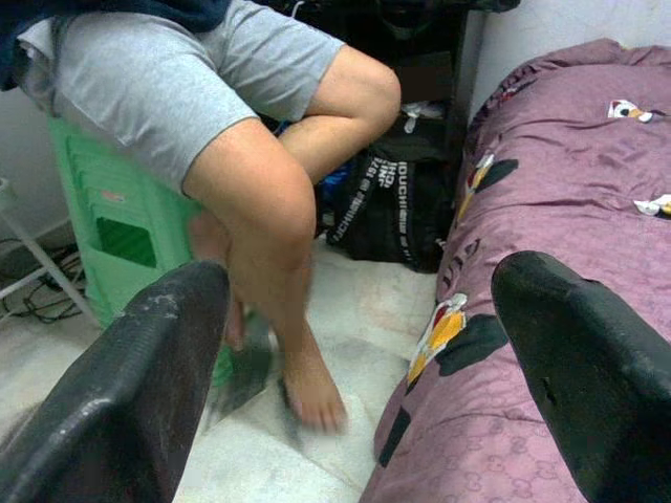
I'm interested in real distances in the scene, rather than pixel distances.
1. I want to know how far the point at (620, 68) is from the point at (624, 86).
9.3 cm
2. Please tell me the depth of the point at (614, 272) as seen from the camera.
51.4 cm
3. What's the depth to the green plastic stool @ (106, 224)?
84.0 cm
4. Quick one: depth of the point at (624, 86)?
105.1 cm
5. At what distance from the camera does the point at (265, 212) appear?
52.2 cm
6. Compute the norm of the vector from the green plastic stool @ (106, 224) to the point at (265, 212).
48.6 cm
